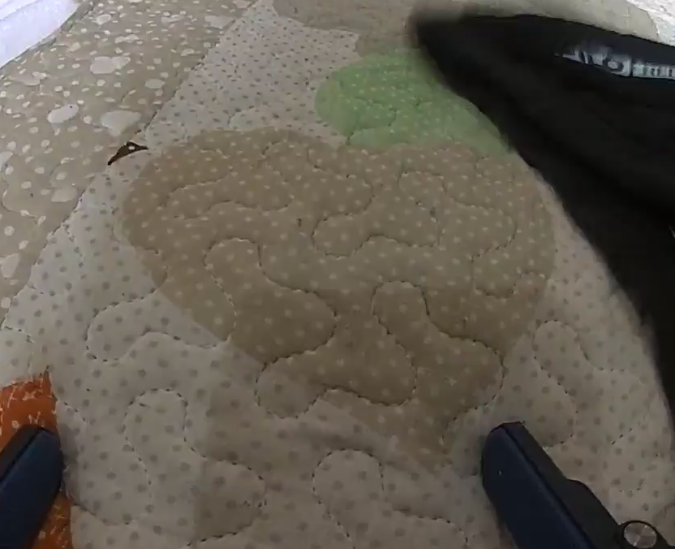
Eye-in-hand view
What is the depth value of the spot at (17,330)? No need to be exact. around 11 centimetres
Tell me how far into the scene the spot at (191,537) sits, measured from the camera. No need to be exact. around 9 centimetres
Between the spot at (496,287) and the spot at (574,41), which is nearer the lens? the spot at (496,287)
